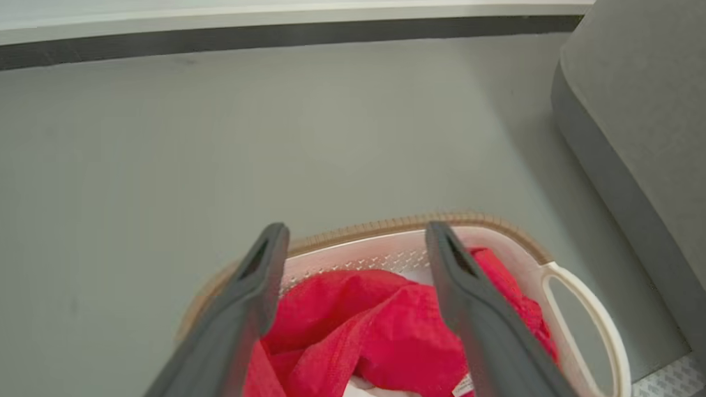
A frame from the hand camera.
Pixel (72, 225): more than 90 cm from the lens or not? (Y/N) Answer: N
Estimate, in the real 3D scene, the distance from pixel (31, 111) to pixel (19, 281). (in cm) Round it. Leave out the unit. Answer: 24
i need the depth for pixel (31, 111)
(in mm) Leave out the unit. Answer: 441
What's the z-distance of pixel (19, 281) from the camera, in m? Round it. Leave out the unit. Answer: 0.34
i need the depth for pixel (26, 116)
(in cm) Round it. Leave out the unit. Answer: 44
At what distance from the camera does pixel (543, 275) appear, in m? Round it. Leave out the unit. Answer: 0.27
